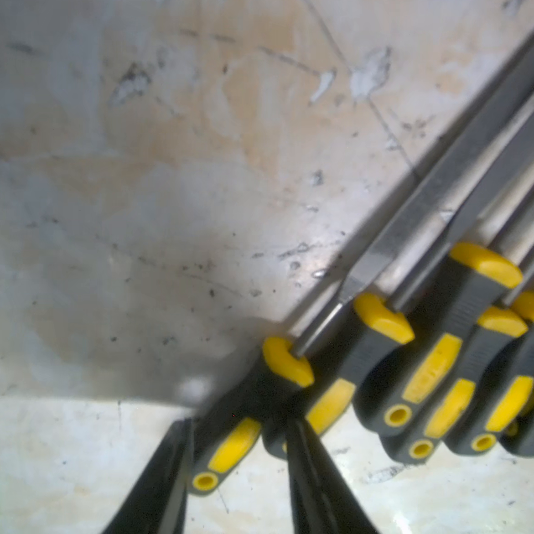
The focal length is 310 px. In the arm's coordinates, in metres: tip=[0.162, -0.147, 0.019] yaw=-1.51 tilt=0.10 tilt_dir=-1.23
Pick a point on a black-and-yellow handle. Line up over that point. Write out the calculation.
Black-and-yellow handle: pixel (478, 274)
Where the gripper would land: (245, 432)
Offset right in the picture ≈ 0.060 m
Offset up in the picture ≈ 0.049 m
Picture right, in the arm's axes = (cos(yaw), sin(yaw)) = (cos(-1.51), sin(-1.51)) = (0.061, -0.998)
Picture up, in the arm's axes = (-sin(yaw), cos(yaw)) = (0.998, 0.061)
Move = offset right * picture right + offset up * picture up = 0.060 * (0.061, -0.998) + 0.049 * (0.998, 0.061) = (0.053, -0.057) m
Goal = tip + move = (0.162, -0.147) + (0.053, -0.057) = (0.215, -0.204) m
Length of the move = sqrt(0.053^2 + (-0.057)^2) = 0.078 m
Already lined up (within 0.02 m)? 0.078 >= 0.02, so no
